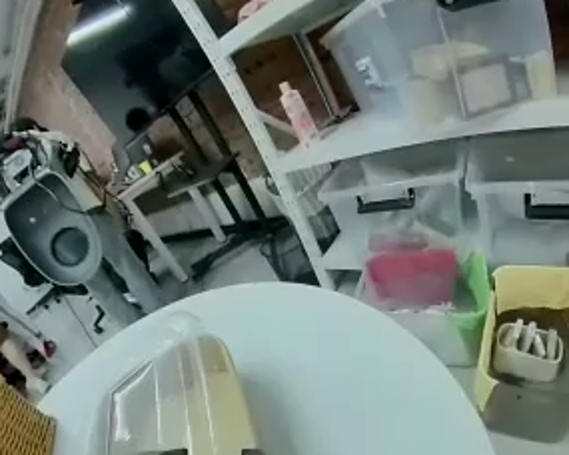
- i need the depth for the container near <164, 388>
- approx. 0.18 metres
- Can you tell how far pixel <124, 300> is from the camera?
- approx. 1.43 metres
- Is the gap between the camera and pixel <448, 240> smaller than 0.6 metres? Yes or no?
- no
